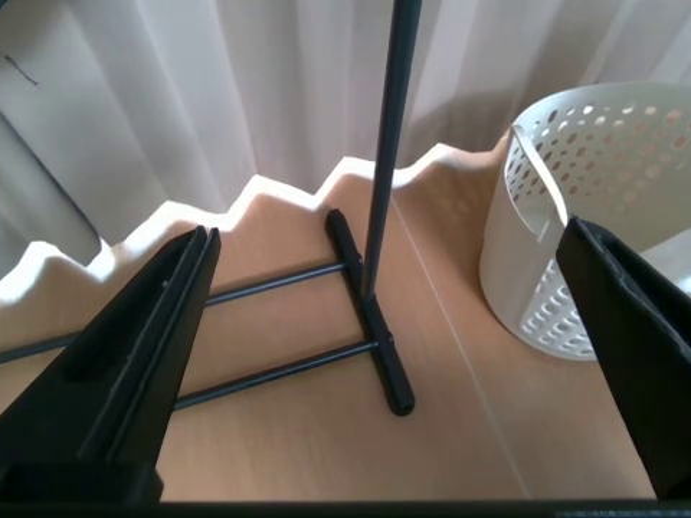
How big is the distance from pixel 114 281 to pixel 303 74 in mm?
509

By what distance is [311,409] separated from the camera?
2.506ft

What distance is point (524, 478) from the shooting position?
71.3 cm

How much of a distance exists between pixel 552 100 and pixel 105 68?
0.629m

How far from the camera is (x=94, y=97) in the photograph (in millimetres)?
642

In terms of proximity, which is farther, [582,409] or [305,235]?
[305,235]

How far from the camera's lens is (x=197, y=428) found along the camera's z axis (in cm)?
74.5

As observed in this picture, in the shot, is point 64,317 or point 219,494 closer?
point 219,494

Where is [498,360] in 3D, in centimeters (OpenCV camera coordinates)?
(26.6, 17.5, 81.3)

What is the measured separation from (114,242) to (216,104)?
330mm

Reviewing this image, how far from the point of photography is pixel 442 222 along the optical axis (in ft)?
3.178

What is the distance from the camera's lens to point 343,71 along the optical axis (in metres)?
0.786

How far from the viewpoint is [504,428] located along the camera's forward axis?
753 mm

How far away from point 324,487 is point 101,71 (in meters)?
0.658

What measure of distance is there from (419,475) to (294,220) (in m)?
0.522

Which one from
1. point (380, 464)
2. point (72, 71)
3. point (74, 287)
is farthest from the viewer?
point (74, 287)

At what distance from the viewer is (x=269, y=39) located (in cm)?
66.8

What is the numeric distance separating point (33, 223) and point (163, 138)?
263 millimetres

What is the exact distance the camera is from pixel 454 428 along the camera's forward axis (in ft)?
2.470

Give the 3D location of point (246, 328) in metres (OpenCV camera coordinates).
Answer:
(-0.173, 0.122, 0.833)

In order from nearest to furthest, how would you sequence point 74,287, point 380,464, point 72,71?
point 72,71, point 380,464, point 74,287

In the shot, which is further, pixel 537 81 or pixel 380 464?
pixel 537 81

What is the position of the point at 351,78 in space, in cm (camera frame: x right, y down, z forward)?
(1.1, -31.4, 81.6)
